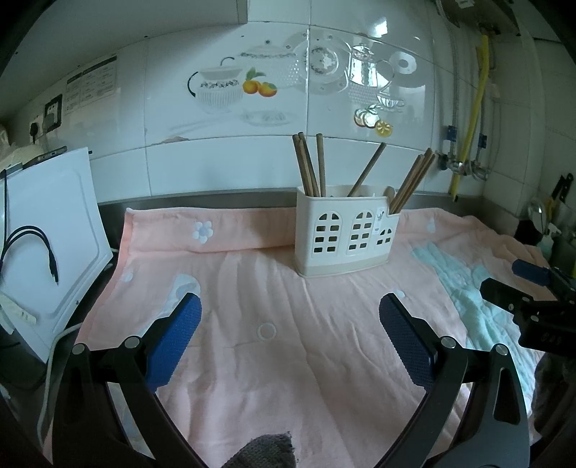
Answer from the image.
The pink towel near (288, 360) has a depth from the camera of twenty-three centimetres.
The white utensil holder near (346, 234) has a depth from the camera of thirty-five centimetres.
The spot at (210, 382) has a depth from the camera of nineteen centimetres.
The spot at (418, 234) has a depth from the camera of fifty-one centimetres.
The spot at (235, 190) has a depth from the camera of forty-three centimetres.
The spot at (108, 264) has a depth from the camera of thirty-five centimetres.
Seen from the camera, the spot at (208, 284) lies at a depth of thirty-five centimetres.
